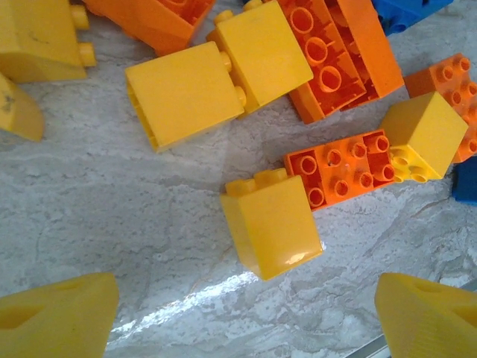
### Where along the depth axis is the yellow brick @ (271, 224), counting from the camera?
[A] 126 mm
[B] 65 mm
[A] 126 mm

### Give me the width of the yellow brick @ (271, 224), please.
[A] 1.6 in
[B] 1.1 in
[A] 1.6 in

